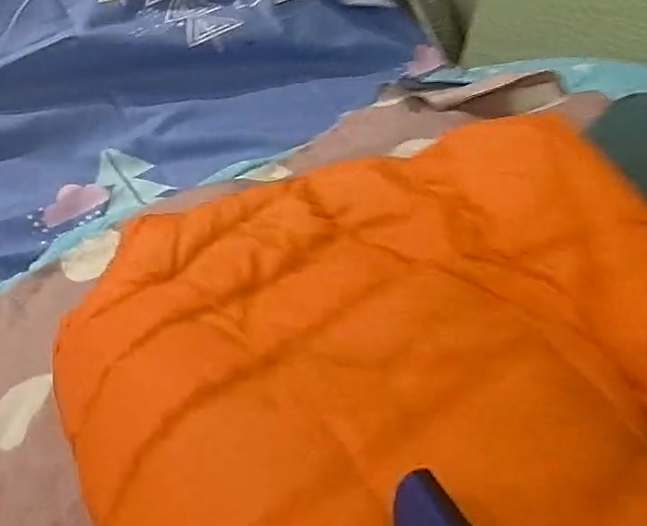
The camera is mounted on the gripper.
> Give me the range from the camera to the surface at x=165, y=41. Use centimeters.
74.6
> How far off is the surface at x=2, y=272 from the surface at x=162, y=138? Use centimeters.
28.0
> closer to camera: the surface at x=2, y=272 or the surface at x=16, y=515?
surface at x=16, y=515
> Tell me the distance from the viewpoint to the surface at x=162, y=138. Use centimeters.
73.8
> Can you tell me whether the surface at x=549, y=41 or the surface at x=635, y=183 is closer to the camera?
surface at x=635, y=183
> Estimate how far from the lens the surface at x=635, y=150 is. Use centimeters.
28.0
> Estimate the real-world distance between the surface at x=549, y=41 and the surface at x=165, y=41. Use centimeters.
59.1
